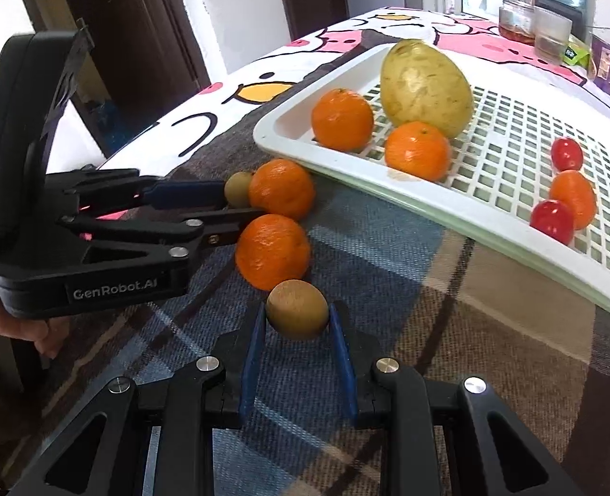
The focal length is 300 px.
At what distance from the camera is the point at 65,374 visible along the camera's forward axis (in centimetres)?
13.6

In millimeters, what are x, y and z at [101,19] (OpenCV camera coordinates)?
(-1313, -1466, 1113)

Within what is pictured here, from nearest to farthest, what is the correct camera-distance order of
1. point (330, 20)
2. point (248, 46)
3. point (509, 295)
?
point (509, 295), point (248, 46), point (330, 20)

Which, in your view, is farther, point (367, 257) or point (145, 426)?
point (367, 257)

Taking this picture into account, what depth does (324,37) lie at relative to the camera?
0.454 metres

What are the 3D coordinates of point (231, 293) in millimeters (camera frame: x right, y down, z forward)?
(-41, 26, 160)

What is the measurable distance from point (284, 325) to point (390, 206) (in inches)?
4.13

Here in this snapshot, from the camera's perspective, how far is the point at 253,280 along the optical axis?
14.5cm

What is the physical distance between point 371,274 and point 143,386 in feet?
0.394

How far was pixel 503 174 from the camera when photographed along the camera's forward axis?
168 millimetres

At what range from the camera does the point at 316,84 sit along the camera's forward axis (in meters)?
0.227

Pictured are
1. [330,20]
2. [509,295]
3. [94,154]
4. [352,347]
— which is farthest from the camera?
[330,20]

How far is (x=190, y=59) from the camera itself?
1.436 metres

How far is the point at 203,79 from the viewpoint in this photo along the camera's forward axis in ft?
5.118

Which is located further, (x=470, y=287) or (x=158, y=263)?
(x=470, y=287)

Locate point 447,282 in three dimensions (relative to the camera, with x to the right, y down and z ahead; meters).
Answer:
(0.076, 0.019, 0.143)

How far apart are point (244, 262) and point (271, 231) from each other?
21 millimetres

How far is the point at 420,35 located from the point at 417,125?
43.8 cm

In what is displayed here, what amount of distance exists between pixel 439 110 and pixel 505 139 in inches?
3.59

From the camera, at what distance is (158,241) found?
116mm

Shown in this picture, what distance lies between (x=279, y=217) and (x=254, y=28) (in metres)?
1.841

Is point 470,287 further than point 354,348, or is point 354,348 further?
point 470,287

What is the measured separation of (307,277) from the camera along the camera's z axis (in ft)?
0.522
